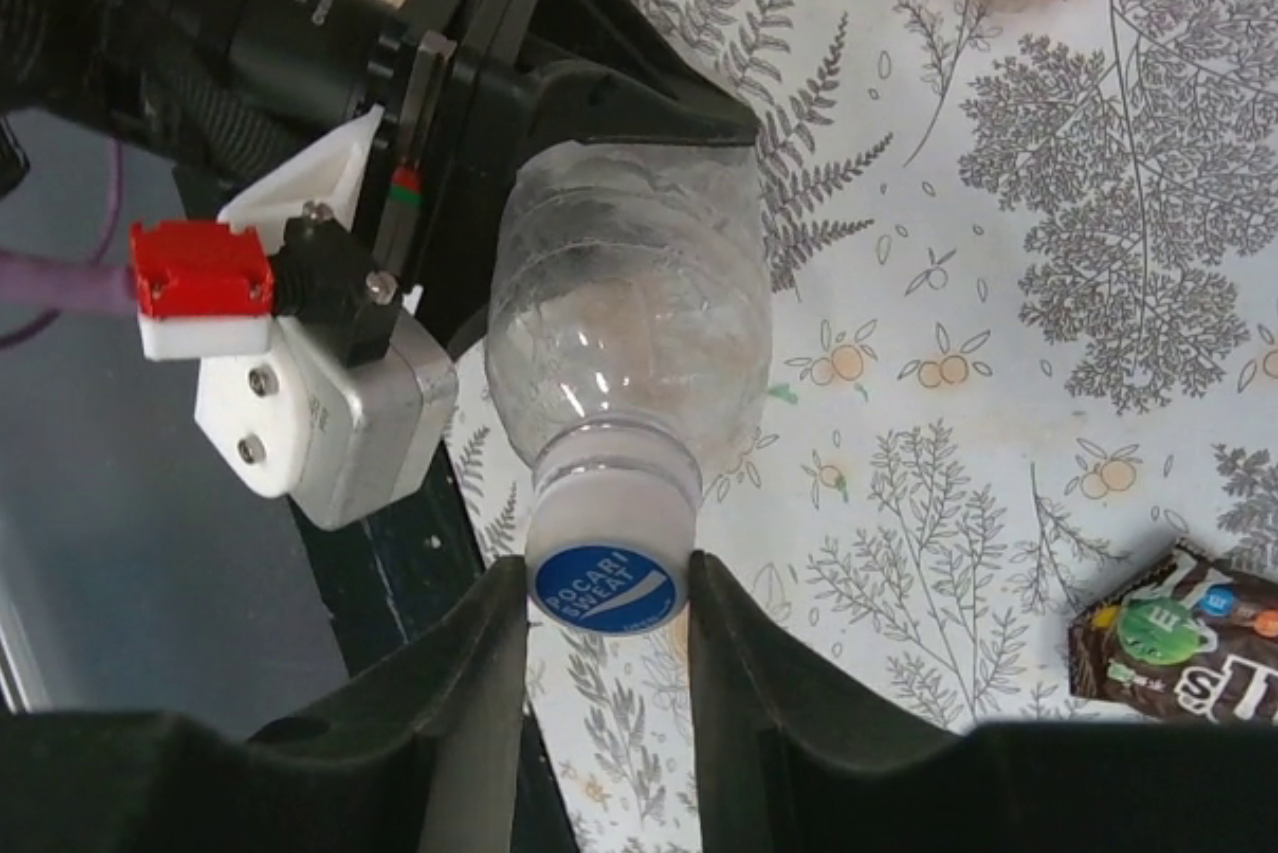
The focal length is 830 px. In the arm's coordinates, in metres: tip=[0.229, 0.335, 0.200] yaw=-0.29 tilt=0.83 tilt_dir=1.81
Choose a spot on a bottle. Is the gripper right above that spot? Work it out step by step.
Bottle: pixel (629, 339)
Spot straight below the gripper: (610, 573)
Gap right in the picture ≈ -0.008 m (measured in the arm's xy plane; from this camera angle, the point appears right of the landing spot)
Gap up in the picture ≈ 0.040 m
Picture right, in the arm's axes = (cos(yaw), sin(yaw)) = (cos(-0.29), sin(-0.29)) = (0.958, -0.286)
Picture up, in the arm's axes = (-sin(yaw), cos(yaw)) = (0.286, 0.958)
Move = gap right · picture right + gap up · picture up = -0.008 · (0.958, -0.286) + 0.040 · (0.286, 0.958) = (0.004, 0.041) m
Target = tip + move = (0.229, 0.335) + (0.004, 0.041) = (0.233, 0.376) m
Length of the move = √(0.004² + 0.041²) = 0.041 m
Lined up (within 0.02 m)? 0.041 ≥ 0.02, so no
